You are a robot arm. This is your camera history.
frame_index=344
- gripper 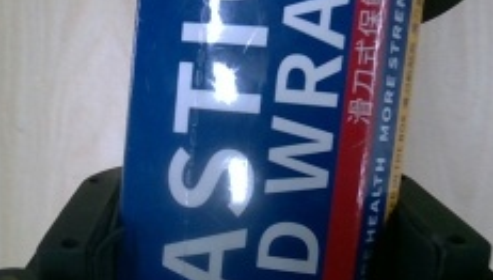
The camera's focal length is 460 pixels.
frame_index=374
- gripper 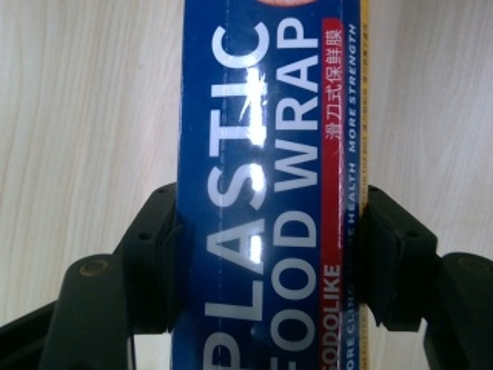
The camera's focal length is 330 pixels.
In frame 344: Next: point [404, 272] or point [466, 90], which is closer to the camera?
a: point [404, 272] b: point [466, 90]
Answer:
a
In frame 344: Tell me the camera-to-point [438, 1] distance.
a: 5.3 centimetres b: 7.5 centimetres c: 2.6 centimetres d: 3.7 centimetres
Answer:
b
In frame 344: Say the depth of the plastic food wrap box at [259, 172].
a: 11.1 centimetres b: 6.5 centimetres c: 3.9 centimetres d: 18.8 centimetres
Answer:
b
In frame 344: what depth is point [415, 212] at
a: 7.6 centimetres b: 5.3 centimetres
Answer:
a
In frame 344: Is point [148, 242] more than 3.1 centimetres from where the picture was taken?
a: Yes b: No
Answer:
a
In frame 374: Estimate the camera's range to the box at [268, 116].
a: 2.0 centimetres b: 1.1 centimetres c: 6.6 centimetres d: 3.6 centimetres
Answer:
c
